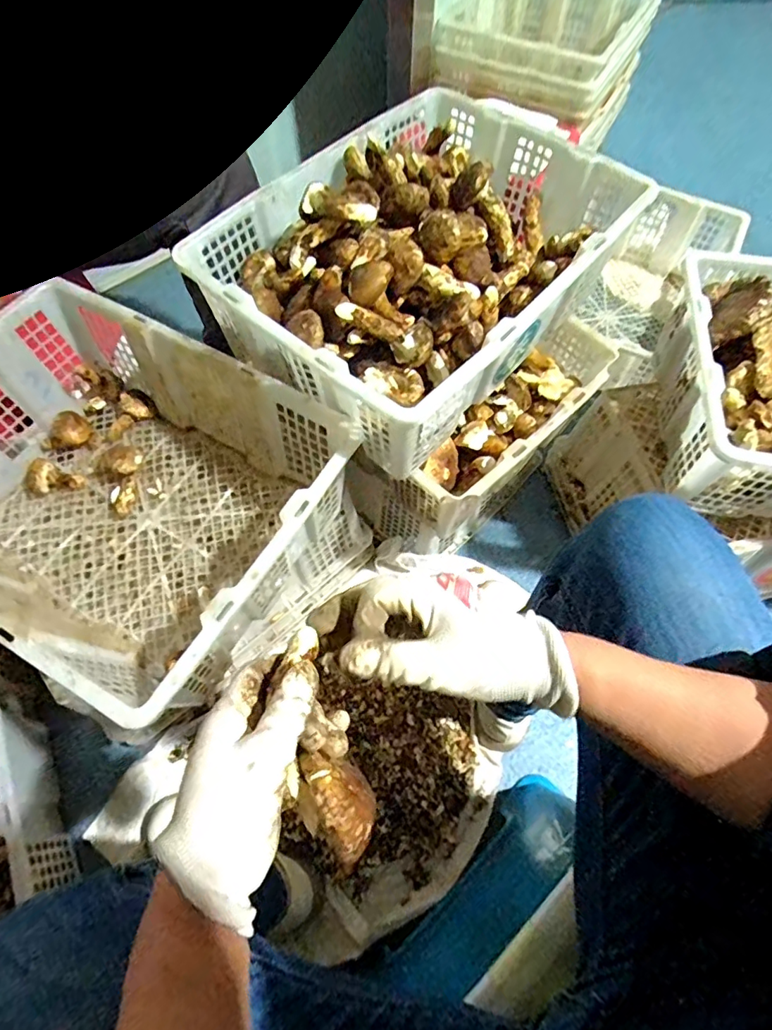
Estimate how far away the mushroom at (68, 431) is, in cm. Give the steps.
Endpoints: (48, 432), (95, 432)
Real size ≈ 6.5 cm
Size in the image = 95 - 48 = 47 px
Focal length ≈ 510 px
Depth = focal length · real size / size in the image = 510 · 6.5 / 47 = 70.5 cm
